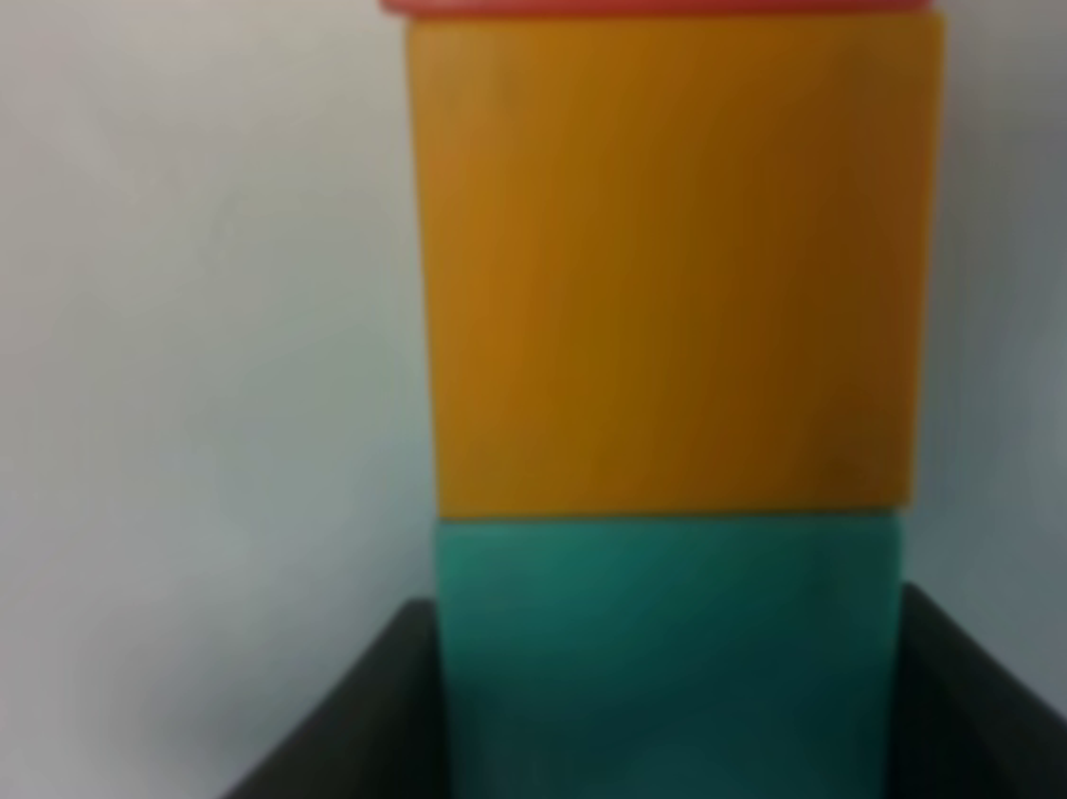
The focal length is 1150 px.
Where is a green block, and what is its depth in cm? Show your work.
Location: (662, 652)
Opposite edges: (442, 665), (893, 665)
Size in the image = 893 - 442 = 451 px
Physical size: about 4.5 cm
Depth = focal length * physical size / size in the image = 1150 * 4.5 / 451 = 11.5 cm
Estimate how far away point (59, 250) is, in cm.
12.1
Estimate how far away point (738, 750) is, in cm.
11.9
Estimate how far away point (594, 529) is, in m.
0.112
